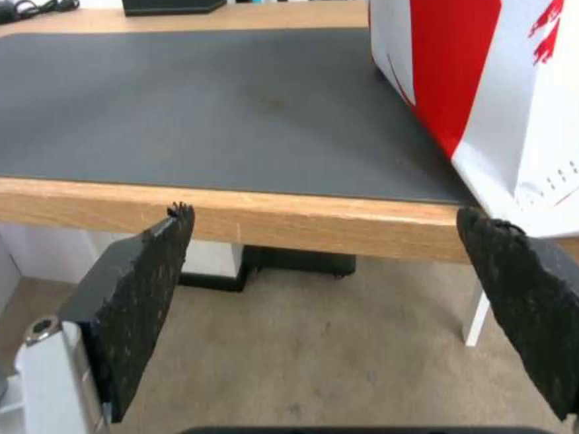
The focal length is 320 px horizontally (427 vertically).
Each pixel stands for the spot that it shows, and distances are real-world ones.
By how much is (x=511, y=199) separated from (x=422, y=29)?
9.1cm

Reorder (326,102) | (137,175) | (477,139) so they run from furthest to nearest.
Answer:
(326,102) > (137,175) > (477,139)

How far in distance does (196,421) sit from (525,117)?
39.48 inches

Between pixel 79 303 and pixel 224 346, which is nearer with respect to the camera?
pixel 79 303

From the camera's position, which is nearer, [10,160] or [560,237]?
[560,237]

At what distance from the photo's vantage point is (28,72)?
450mm

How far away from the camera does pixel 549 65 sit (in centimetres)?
13.4

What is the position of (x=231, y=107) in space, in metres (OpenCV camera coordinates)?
(-0.057, -0.082, 0.321)

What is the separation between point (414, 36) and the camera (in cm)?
20.0

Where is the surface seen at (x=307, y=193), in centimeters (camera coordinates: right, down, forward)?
(1.2, -1.2, 21.9)

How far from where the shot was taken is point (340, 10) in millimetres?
637

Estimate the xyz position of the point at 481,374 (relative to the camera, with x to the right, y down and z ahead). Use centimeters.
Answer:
(58.1, 35.7, 93.7)

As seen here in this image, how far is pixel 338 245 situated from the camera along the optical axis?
8.54 inches

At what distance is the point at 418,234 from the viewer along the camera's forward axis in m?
0.20

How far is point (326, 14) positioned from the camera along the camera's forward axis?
620 millimetres

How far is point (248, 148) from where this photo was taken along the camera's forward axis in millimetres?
264

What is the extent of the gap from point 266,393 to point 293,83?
0.80 m

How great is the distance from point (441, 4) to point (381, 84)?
0.17 metres

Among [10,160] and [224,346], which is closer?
[10,160]

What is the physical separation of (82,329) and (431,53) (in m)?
0.20

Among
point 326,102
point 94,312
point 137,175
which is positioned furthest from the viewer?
point 326,102

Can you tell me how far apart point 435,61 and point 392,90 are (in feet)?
0.47

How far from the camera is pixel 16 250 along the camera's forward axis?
4.245 ft
